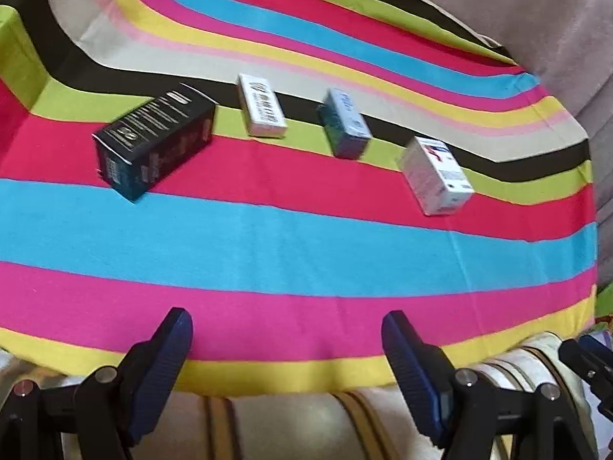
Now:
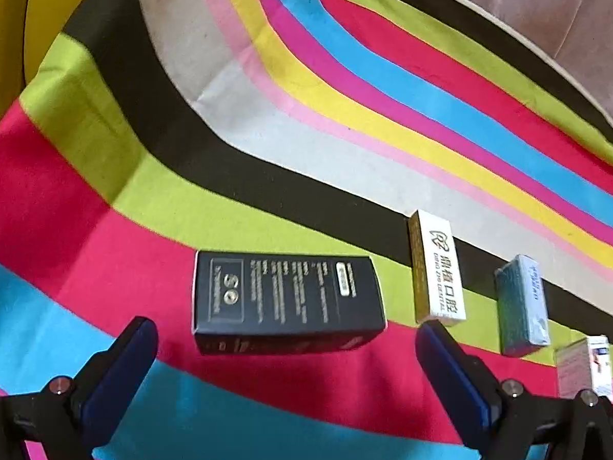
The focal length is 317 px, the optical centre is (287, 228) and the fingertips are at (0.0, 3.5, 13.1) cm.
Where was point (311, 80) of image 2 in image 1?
[159, 19]
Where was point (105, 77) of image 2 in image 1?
[25, 25]
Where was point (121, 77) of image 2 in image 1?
[33, 25]
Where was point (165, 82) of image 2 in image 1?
[58, 29]
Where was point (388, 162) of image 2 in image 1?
[220, 58]
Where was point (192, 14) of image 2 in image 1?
out of view
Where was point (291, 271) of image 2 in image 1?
[151, 108]
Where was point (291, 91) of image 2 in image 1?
[144, 28]
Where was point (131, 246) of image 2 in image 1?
[46, 132]
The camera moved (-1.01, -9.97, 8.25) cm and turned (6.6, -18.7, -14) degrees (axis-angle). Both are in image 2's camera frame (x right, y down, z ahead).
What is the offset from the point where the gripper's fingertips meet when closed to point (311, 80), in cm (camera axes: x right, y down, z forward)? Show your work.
Match in image 1: (159, 19)
Lens distortion: too large to triangulate
Estimated depth ≈ 28.4 cm
Right of the camera ≈ 2.3 cm
Down from the camera ≈ -14.3 cm
Offset = (right, down, depth) − fingertips = (2.3, -14.3, 28.4) − (0.0, 3.5, 13.1) = (2.3, -17.8, 15.3) cm
Would the fingertips close on that exact spot? no
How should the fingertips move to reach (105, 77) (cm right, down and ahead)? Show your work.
Match in image 1: (25, 25)
Lens distortion: too large to triangulate
Estimated depth ≈ 13.7 cm
Right of the camera ≈ -9.9 cm
Down from the camera ≈ -8.2 cm
Offset = (right, down, depth) − fingertips = (-9.9, -8.2, 13.7) − (0.0, 3.5, 13.1) = (-9.9, -11.7, 0.6) cm
Would the fingertips close on that exact spot? no
